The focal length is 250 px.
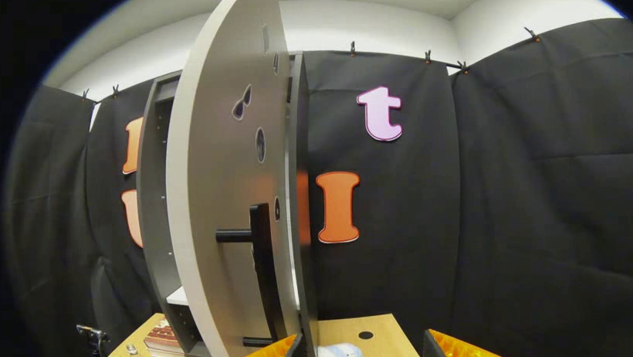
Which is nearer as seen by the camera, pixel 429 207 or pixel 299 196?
pixel 299 196

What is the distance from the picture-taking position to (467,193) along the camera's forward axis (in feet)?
3.094

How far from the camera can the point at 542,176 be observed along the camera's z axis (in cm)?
55.3

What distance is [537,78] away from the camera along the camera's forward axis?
53.4cm

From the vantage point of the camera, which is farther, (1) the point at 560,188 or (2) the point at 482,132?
(2) the point at 482,132

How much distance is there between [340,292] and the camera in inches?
39.58

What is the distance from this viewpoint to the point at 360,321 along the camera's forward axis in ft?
2.956

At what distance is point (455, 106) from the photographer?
3.422 ft

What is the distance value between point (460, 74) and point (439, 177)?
0.627 m

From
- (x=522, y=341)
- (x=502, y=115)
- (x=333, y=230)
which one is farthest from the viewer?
(x=333, y=230)

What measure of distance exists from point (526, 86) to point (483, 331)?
1.144 metres

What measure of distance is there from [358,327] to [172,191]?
1.038 metres

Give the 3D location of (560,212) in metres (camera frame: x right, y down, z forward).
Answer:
(0.719, 0.069, 0.467)

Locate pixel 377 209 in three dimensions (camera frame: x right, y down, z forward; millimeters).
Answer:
(261, 145, 1026)

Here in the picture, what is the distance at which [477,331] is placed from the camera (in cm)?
70.0

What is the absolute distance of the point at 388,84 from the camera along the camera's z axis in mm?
1082

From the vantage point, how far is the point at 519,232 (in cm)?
62.8

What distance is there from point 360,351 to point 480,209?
78.1 centimetres

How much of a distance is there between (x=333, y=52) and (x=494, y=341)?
1690mm

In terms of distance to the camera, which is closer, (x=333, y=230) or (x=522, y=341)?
(x=522, y=341)

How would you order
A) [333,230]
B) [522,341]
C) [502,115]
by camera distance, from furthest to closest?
[333,230], [502,115], [522,341]

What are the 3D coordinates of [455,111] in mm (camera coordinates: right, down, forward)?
(642, -402, 1034)

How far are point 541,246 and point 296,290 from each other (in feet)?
2.518
